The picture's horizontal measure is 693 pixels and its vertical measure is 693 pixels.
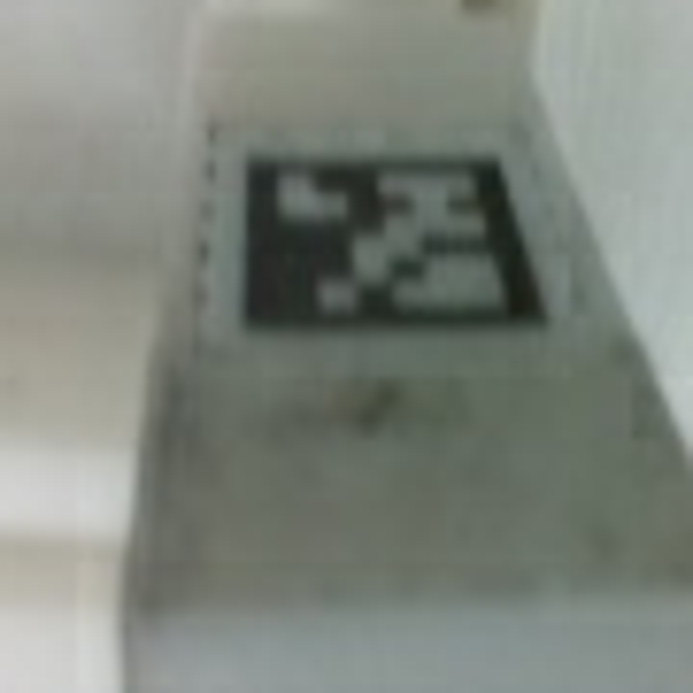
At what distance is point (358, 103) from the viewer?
0.104 meters

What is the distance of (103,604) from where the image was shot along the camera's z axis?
0.148 meters

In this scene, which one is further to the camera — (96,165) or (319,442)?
(96,165)

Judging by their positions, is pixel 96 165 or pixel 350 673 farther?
pixel 96 165

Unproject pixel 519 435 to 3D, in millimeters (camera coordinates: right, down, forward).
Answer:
(10, 3, 69)

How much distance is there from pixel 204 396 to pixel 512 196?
3.1 cm

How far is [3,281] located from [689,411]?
8.6cm

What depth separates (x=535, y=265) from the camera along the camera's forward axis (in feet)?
0.277

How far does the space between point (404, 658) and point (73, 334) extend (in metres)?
0.103

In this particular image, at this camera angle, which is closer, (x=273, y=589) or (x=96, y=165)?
(x=273, y=589)

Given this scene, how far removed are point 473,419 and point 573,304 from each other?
1.3 centimetres

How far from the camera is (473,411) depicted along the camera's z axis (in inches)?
2.79

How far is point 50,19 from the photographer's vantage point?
6.08 inches

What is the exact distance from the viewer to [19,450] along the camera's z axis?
143 millimetres

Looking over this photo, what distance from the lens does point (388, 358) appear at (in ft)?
0.246

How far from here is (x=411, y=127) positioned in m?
0.101

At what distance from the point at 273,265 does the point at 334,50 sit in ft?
0.103

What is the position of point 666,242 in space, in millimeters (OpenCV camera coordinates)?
(37, -7, 139)

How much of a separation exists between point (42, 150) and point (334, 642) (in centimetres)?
11.0

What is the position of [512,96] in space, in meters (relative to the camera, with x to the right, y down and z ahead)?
(0.015, -0.013, 0.107)

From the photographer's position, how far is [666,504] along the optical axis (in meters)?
0.064
